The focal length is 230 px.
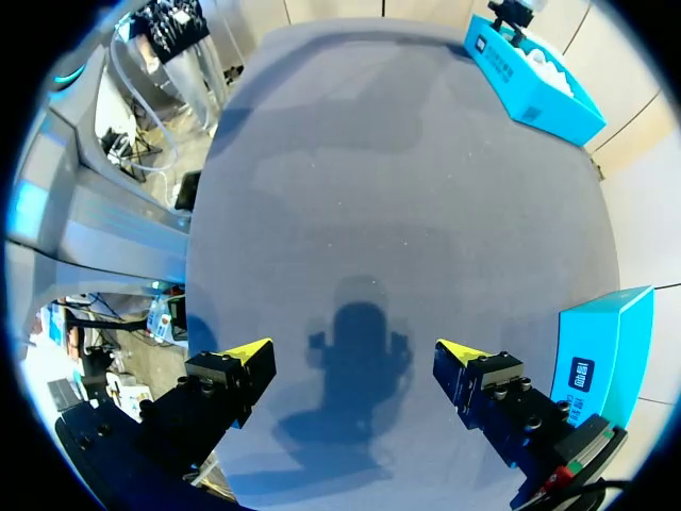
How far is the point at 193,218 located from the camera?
318mm

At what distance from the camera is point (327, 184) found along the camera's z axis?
31.4 centimetres

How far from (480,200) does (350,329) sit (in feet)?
0.893

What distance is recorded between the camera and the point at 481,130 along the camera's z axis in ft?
1.060

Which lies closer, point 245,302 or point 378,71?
point 245,302

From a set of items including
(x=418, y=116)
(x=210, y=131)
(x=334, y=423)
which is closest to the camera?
(x=334, y=423)

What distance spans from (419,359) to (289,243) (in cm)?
23.8

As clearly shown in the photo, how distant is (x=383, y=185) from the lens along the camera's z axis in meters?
0.310

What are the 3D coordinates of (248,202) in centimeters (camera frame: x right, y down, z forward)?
(-16.8, -9.3, 31.6)

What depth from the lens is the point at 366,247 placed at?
11.71 inches

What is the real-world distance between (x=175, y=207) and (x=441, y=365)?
1150mm

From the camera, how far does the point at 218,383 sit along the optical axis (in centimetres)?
6.3

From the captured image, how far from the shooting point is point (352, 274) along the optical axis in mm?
293

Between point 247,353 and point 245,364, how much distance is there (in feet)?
0.033

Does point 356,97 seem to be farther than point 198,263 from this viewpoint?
Yes

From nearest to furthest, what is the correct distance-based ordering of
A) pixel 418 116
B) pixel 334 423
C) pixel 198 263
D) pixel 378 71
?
pixel 334 423, pixel 198 263, pixel 418 116, pixel 378 71

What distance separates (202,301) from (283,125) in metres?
0.336

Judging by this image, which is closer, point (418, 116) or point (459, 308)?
point (459, 308)

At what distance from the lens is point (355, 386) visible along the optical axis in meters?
0.269

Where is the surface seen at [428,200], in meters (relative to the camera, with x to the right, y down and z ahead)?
(0.106, -0.089, 0.304)

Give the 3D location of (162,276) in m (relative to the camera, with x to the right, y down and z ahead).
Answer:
(-0.622, 0.046, 0.522)

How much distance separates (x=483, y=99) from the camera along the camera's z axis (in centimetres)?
33.8

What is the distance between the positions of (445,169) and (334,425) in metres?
0.420
